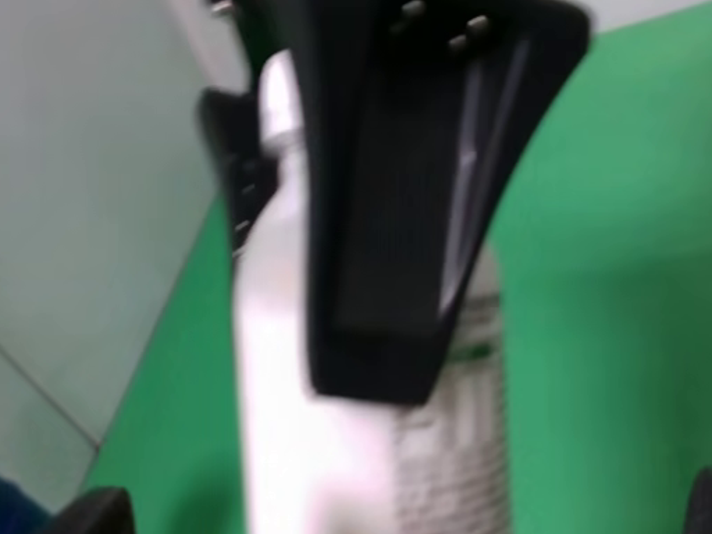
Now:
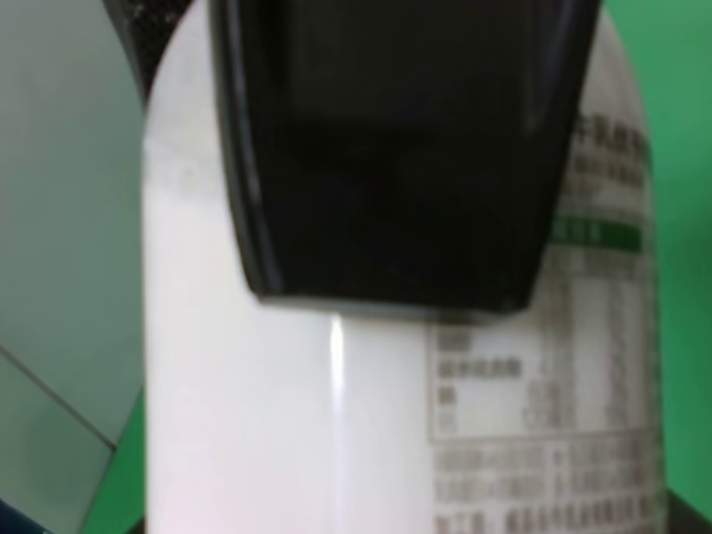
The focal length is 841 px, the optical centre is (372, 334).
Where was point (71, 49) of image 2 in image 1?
[101, 90]
